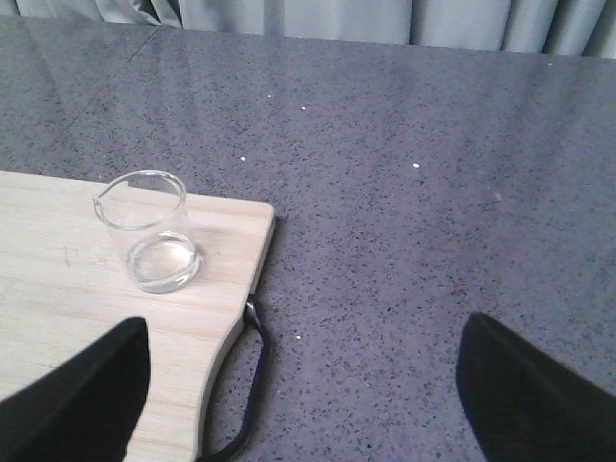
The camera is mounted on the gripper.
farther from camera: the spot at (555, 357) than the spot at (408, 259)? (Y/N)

N

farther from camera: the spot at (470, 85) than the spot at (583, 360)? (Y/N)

Y

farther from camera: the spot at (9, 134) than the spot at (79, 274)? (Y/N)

Y

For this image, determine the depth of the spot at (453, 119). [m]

0.470 metres

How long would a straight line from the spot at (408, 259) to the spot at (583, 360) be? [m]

0.121 metres

